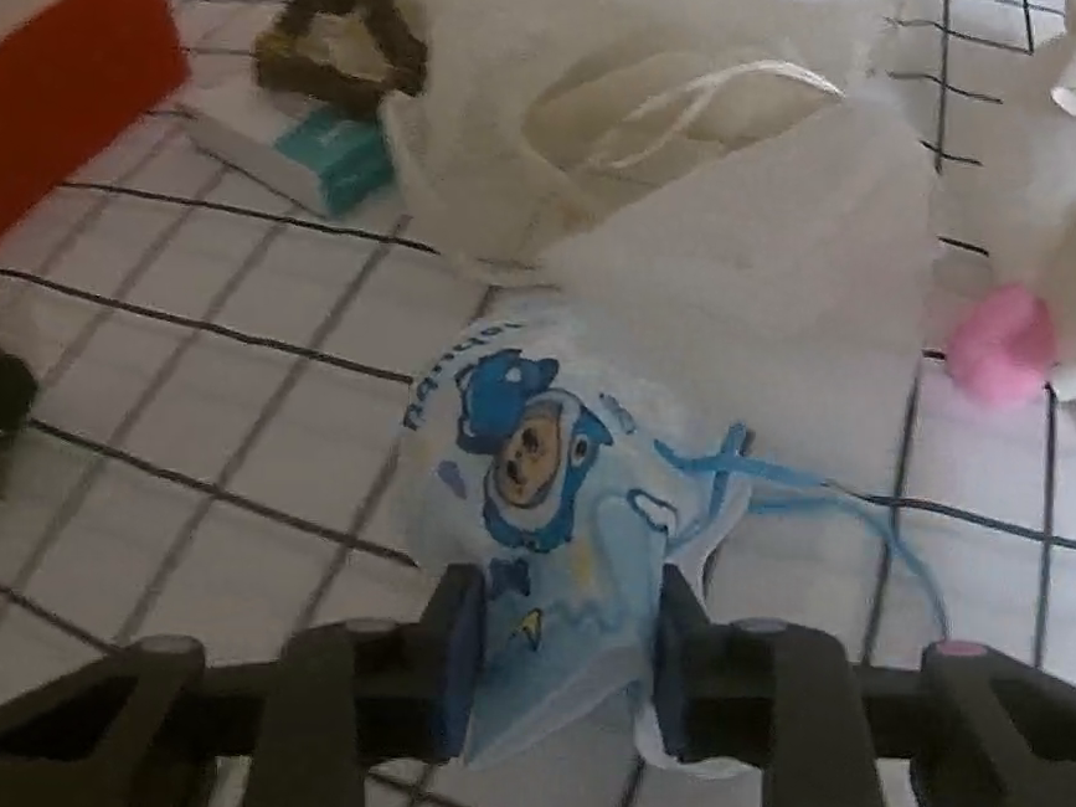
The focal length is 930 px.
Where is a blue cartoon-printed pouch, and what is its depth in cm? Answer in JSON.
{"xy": [549, 467], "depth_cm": 14.8}
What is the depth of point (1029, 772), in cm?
6.3
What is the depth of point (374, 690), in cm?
8.9
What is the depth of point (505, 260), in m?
0.27
